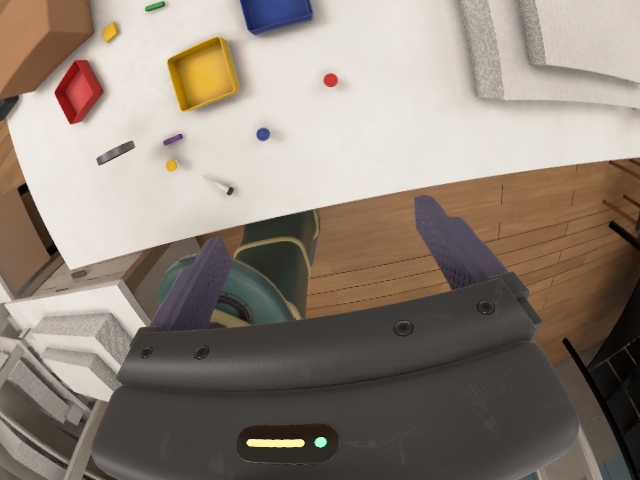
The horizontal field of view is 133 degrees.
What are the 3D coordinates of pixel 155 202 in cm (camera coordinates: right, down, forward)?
(-47.4, -10.8, 68.9)

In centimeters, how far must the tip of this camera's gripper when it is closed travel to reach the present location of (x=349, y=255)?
158.9

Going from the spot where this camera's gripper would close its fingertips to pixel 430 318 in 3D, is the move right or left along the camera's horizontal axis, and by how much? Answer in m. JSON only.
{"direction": "right", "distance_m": 0.027}

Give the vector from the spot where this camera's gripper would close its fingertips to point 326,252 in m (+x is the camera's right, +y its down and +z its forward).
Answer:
(0.042, 0.083, 1.565)

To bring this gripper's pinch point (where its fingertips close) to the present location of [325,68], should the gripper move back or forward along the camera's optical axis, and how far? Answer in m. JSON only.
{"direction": "forward", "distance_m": 0.373}

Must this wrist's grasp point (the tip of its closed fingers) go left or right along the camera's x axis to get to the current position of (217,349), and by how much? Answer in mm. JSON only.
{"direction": "left", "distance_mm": 25}

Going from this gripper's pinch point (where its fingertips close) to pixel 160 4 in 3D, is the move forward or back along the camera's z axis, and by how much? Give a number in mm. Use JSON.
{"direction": "forward", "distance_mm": 252}

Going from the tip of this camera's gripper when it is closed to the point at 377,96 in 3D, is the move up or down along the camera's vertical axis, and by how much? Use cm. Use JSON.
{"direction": "up", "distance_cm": 32.1}

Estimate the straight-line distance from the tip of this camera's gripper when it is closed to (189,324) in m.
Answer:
0.083

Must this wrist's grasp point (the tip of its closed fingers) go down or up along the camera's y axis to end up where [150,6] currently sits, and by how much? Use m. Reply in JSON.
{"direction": "up", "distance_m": 0.564}

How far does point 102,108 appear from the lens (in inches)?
21.20

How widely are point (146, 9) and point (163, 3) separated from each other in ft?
0.162

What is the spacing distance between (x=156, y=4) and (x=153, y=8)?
0.013 meters

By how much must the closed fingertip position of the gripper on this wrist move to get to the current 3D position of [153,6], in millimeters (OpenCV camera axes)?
(-402, -561, 252)

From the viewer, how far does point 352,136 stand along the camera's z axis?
0.606m

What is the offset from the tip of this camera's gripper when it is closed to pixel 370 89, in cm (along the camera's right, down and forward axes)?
(11.5, -33.4, 39.6)

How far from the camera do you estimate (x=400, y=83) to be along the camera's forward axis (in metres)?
0.537

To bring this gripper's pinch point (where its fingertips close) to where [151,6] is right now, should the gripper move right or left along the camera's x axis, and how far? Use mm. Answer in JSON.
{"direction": "left", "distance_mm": 408}

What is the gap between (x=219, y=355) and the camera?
2.40 inches
